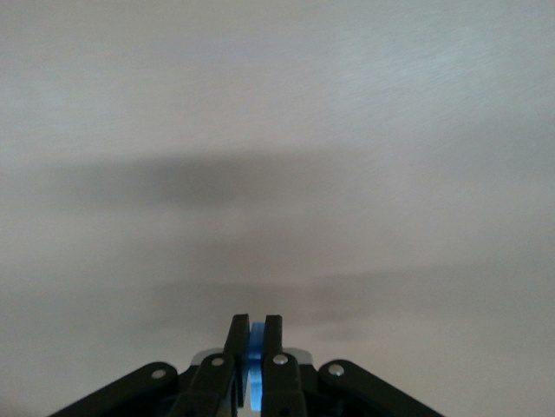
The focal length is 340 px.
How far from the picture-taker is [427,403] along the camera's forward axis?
0.212 m

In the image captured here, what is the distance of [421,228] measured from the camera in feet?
0.615

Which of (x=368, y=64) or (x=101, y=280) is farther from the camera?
(x=101, y=280)

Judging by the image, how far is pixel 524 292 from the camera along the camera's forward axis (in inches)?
7.54

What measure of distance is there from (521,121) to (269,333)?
16.5 cm

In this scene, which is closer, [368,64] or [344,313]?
[368,64]

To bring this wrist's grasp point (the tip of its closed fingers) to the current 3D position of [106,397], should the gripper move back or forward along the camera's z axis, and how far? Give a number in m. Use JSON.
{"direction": "back", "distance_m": 0.067}

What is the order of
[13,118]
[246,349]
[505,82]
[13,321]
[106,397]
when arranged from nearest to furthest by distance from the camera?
[106,397] → [246,349] → [505,82] → [13,118] → [13,321]

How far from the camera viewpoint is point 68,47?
0.178m

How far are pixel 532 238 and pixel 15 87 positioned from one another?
299mm

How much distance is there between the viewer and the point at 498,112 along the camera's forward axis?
17.1cm

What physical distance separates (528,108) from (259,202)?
0.148 metres

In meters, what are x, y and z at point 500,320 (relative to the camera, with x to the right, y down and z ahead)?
(0.131, 0.065, 0.196)

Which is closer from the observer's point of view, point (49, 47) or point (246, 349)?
point (246, 349)

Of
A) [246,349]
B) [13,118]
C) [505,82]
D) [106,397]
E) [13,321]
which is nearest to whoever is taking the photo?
[106,397]

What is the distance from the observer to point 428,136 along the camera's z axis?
17.6 cm

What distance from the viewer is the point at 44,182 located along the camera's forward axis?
0.645ft

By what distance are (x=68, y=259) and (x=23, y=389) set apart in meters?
0.108

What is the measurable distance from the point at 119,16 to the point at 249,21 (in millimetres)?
68

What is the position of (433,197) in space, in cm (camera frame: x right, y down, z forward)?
(8.4, -0.7, 18.3)

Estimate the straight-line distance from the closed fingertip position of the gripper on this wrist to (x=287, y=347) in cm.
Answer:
5.5

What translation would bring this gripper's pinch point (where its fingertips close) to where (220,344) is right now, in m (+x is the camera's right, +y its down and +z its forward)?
(-0.026, 0.026, 0.049)

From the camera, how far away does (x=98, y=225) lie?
20.0 cm

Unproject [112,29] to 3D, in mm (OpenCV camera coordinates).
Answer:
(-88, -94, 175)

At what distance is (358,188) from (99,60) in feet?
0.513

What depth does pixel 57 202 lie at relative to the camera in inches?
7.83

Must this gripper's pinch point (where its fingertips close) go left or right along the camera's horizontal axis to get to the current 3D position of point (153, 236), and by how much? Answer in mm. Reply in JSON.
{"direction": "left", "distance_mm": 64}
